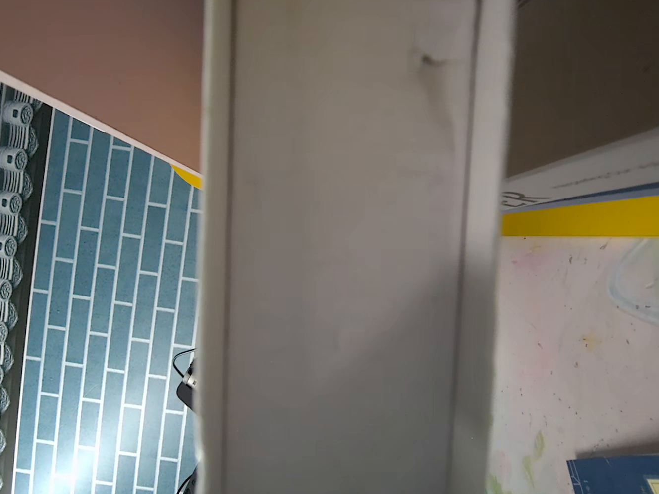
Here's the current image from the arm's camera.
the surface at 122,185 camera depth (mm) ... 652
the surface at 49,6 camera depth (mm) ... 140
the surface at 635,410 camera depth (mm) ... 277
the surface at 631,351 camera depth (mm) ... 289
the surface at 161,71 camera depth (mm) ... 229
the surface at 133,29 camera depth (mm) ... 196
